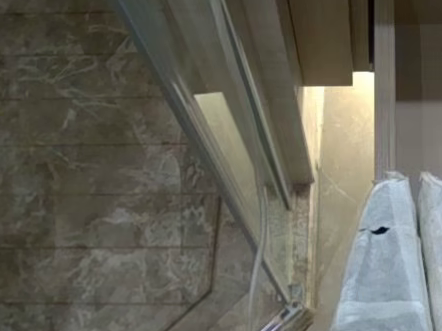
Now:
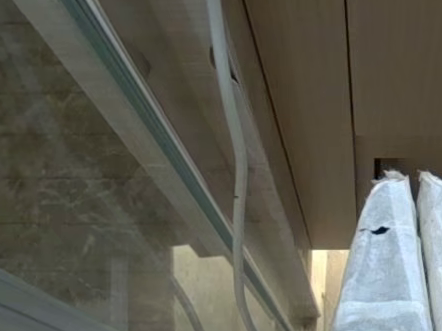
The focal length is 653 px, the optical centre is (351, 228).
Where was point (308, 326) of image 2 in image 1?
[301, 193]
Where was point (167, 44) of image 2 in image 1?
out of view
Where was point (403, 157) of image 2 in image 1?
out of view
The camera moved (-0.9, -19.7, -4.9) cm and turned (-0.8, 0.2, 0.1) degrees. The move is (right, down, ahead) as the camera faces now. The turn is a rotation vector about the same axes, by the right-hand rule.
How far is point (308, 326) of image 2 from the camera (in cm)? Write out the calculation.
In image 1: (301, 193)
Lens distortion: small
With the camera's turn undone = (301, 193) rotated by (0.8, -0.2, -0.1) degrees = (299, 184)
Shift in y = 184 - 326 = -142 px
Pixels from centre = 184 - 228 = -44 px
Depth = (focal length * move down - pixels from centre * move ahead) / shift = (653 * (-19.7) - (-44) * (-4.9)) / (-142) = (-12864.1 - 215.6) / (-142) = -13079.7 / (-142) = 92.1 cm
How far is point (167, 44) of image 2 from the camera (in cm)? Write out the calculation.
In image 1: out of view, so can't triangulate
Depth ≈ 31.9 cm
